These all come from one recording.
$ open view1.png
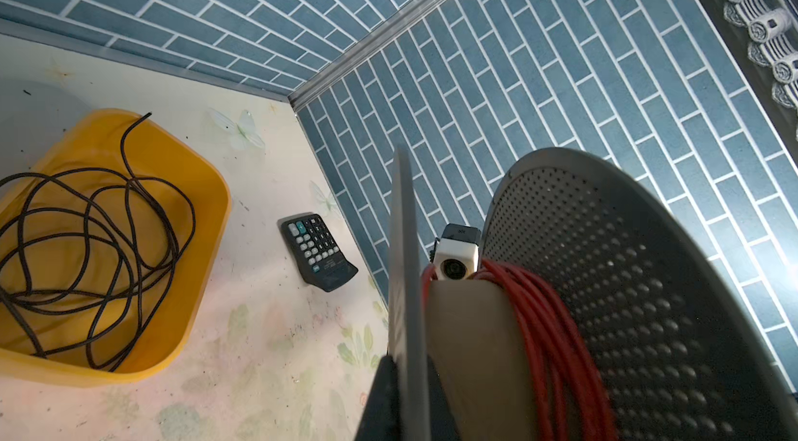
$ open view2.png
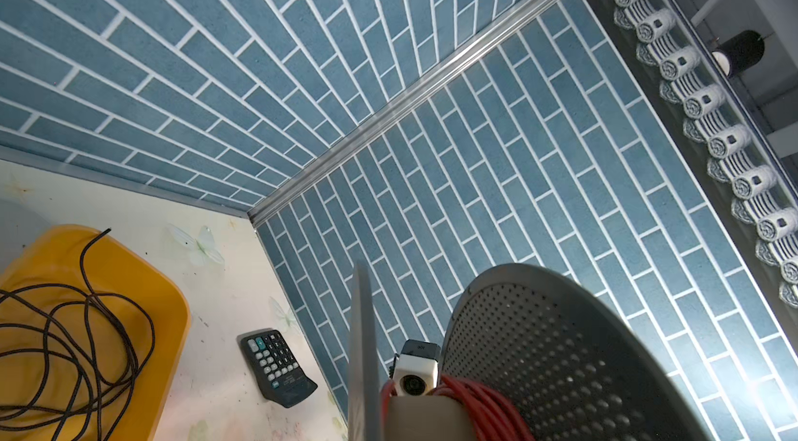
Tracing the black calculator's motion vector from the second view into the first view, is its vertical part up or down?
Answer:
Up.
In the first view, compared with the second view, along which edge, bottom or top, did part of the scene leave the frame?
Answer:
Top.
